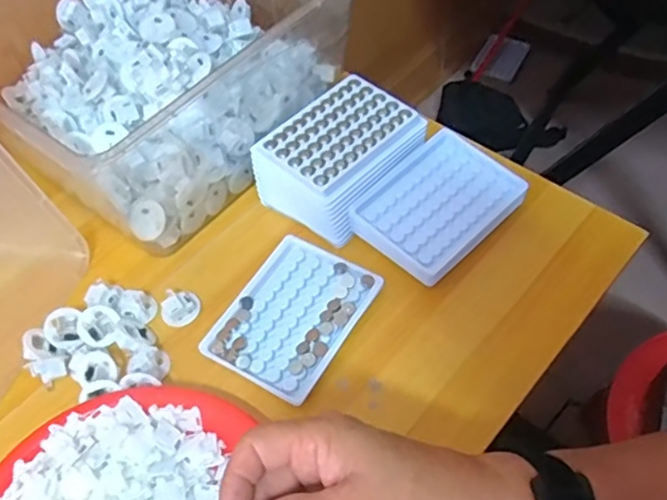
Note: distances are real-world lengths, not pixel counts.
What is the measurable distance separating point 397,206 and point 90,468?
313mm

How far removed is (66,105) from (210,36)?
148 mm

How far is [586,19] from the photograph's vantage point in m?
1.318

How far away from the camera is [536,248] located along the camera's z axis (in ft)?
1.724

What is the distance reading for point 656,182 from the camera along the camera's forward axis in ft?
3.671

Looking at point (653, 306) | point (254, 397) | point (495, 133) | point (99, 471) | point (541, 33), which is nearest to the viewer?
point (99, 471)

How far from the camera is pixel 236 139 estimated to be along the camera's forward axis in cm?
54.6

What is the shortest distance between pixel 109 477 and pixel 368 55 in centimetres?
91.5

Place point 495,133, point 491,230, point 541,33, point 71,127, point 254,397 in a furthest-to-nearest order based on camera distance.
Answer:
1. point 541,33
2. point 495,133
3. point 71,127
4. point 491,230
5. point 254,397

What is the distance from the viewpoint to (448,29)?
1.291 m

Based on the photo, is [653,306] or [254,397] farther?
[653,306]

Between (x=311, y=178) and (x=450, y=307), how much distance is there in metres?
0.155

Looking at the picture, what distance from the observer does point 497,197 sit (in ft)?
1.761

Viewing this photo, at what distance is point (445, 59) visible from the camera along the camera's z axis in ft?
4.343

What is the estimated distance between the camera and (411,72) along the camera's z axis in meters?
1.207

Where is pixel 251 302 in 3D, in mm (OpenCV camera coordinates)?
(-67, 44, 507)

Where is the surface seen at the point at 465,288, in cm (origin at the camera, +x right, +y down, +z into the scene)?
(10.9, 3.2, 50.2)

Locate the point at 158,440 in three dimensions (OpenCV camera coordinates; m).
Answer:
(-0.124, 0.137, 0.430)

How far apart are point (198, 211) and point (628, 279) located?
2.703 ft

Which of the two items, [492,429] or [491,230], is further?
[491,230]

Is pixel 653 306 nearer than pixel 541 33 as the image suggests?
Yes

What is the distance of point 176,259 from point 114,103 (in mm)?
147

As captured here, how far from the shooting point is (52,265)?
1.816 feet
